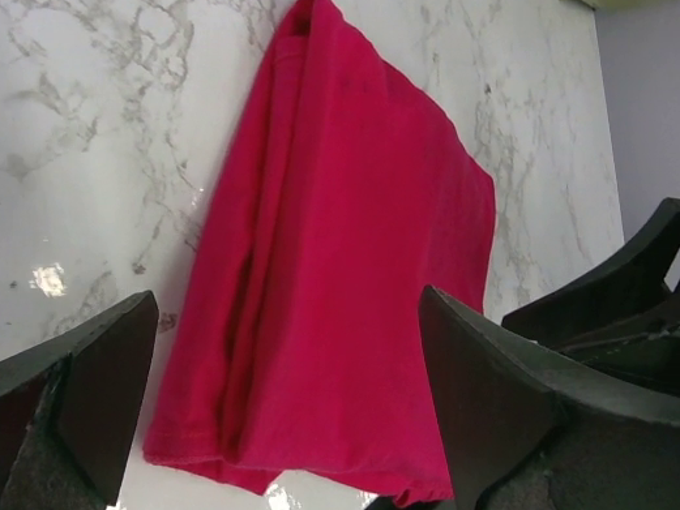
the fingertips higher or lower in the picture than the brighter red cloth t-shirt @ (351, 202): lower
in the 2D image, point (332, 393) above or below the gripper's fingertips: below
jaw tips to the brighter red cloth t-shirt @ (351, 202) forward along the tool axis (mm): 99
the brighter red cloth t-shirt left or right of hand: right
